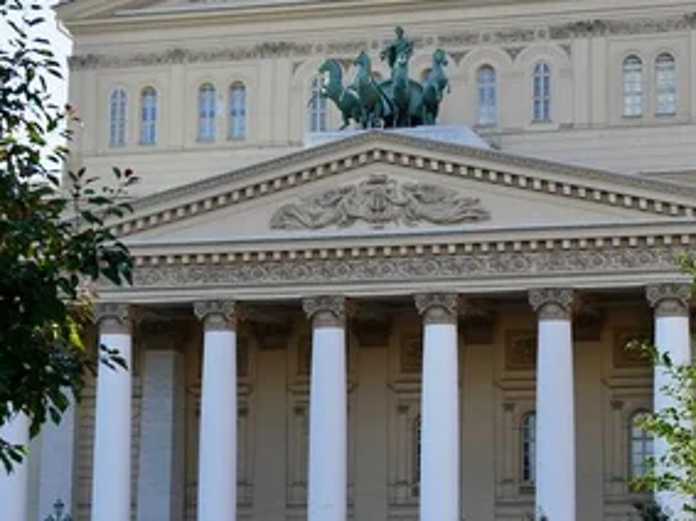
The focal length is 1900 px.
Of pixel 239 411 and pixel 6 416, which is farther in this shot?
pixel 239 411

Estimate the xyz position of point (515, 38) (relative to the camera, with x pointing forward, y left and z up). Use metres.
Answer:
(61.05, -5.37, 7.15)

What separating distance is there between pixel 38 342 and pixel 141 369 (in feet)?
155

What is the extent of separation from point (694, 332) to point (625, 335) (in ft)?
10.6

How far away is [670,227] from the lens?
165 feet

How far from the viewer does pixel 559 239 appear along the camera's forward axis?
51317 mm

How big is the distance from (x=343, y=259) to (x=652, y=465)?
34507 mm

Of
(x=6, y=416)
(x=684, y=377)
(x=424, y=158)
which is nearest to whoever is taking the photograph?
(x=6, y=416)

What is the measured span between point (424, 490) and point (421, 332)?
24.5 feet

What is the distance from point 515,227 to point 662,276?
4.24 metres

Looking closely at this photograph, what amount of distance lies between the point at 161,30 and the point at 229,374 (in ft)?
51.4

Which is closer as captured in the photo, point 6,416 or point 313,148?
point 6,416

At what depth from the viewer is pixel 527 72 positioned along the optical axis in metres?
60.8

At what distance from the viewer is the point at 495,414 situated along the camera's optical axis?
57289 millimetres

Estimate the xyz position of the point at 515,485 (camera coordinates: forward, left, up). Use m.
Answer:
(56.79, -5.02, -6.76)

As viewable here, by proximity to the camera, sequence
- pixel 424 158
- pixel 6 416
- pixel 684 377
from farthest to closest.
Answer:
pixel 424 158
pixel 684 377
pixel 6 416

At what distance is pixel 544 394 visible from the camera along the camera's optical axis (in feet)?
169

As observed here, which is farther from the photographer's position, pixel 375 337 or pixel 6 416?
pixel 375 337

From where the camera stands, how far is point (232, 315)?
54.3 m

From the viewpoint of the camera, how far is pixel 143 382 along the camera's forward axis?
5899 cm

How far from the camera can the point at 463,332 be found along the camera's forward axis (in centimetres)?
5751

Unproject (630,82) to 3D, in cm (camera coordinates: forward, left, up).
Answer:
(6004, -896, 566)

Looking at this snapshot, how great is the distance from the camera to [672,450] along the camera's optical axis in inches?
685
